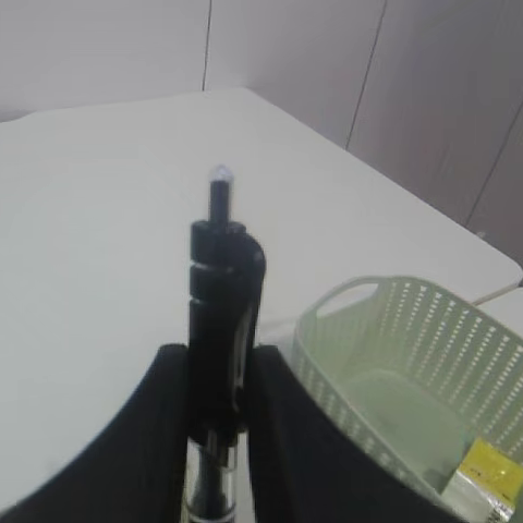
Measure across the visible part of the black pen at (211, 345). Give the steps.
Actual size ≈ 1.3 cm
Edge pixels: (189, 345), (252, 346)
Apparent size = √((252 − 189)² + (346 − 345)²) = 63 px
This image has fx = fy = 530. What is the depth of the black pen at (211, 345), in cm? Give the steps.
Distance = focal length × actual size / apparent size = 530 × 1.3 / 63 = 10.9 cm
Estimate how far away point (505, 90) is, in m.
1.402
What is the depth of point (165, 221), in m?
0.626
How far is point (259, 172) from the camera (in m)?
0.748
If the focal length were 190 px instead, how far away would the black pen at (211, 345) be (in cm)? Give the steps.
Distance = focal length × actual size / apparent size = 190 × 1.3 / 63 = 3.9 cm
